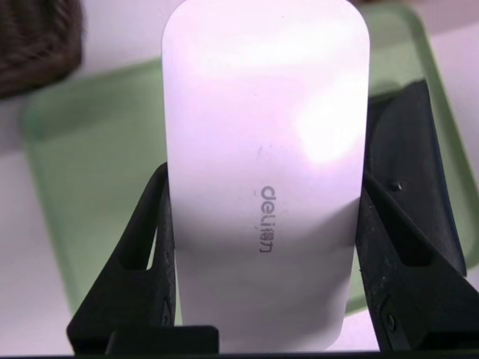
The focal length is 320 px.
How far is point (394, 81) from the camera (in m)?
0.316
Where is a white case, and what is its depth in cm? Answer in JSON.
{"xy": [265, 58], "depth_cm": 9.9}
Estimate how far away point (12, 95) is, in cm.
28.1
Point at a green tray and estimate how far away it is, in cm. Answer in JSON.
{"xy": [94, 117], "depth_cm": 29.0}
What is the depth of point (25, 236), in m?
0.281
